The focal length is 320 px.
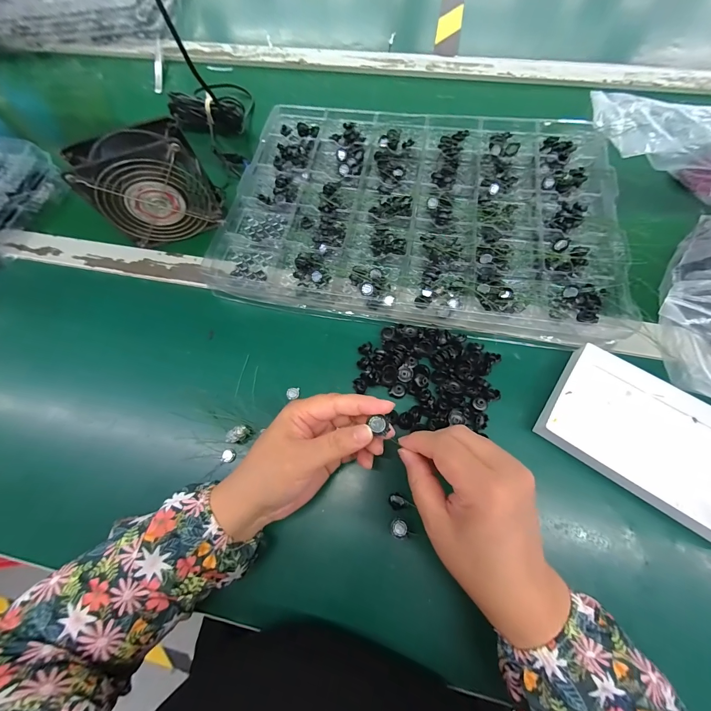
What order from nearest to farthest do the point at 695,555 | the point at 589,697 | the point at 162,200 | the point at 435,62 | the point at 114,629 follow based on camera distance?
1. the point at 589,697
2. the point at 114,629
3. the point at 695,555
4. the point at 162,200
5. the point at 435,62

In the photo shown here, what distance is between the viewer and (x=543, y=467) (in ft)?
0.95

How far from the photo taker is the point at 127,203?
358 mm

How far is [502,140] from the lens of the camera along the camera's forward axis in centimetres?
41.7

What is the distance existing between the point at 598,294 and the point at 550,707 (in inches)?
12.83

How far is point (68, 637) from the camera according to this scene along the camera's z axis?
0.21 meters

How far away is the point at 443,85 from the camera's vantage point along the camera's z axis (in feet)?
1.66

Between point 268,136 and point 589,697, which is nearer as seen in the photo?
point 589,697

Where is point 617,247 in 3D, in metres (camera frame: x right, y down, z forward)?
(0.273, -0.112, 0.331)

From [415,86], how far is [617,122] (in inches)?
11.47

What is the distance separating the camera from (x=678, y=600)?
256 mm

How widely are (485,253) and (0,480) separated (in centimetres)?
57.2

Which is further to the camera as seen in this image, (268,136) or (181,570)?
(268,136)

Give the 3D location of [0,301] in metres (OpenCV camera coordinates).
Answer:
(-0.446, -0.068, 0.401)

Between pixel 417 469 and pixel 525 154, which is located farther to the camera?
pixel 525 154

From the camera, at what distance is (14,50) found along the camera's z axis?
61.7cm

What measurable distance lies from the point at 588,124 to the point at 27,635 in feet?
2.38

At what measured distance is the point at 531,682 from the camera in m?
0.18

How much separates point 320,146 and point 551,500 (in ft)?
1.62

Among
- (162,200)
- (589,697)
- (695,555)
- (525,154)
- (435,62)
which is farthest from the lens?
(435,62)

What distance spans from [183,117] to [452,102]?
42.8 cm

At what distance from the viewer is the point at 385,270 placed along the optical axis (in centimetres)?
35.8

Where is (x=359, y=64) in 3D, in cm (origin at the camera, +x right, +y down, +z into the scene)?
(0.7, -48.2, 52.8)
